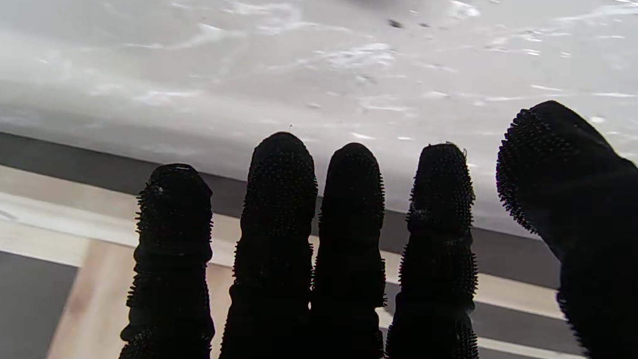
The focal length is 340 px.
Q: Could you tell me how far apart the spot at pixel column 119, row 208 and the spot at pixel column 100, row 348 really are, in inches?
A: Around 6.4in
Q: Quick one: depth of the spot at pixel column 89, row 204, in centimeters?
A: Around 42.9cm
